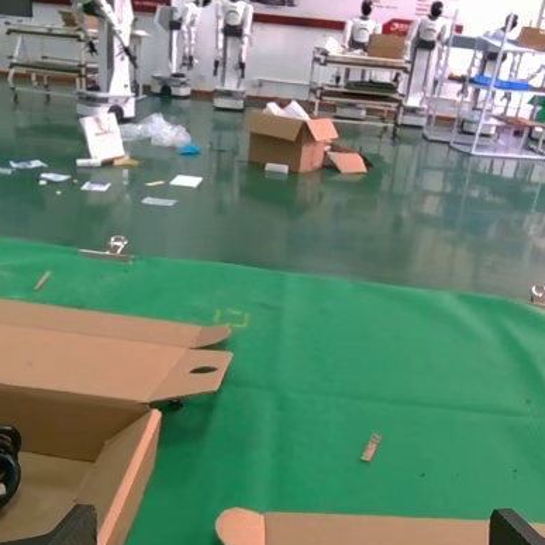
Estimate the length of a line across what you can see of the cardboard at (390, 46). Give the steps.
Real size ≈ 35.8 cm
Edge pixels: (368, 46), (404, 46)
Size in pixels = 404 − 368 = 36 px
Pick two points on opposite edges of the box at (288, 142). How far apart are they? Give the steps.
Real size ≈ 58.4 cm
Edge pixels: (249, 138), (325, 147)
Size in pixels = √((325 − 249)² + (147 − 138)²) = 77 px
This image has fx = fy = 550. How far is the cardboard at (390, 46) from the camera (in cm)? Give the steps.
Distance from the camera = focal length × real size ÷ size in pixels = 550 × 35.8 ÷ 36 = 546.9 cm
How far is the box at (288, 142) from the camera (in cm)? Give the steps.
Distance from the camera = focal length × real size ÷ size in pixels = 550 × 58.4 ÷ 77 = 417.1 cm
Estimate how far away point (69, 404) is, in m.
0.39
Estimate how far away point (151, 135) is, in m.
4.75
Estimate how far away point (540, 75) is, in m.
5.20
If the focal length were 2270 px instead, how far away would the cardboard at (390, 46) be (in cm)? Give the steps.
Distance from the camera = focal length × real size ÷ size in pixels = 2270 × 35.8 ÷ 36 = 2257.4 cm
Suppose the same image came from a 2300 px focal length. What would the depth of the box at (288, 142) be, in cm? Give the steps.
Distance from the camera = focal length × real size ÷ size in pixels = 2300 × 58.4 ÷ 77 = 1744.4 cm
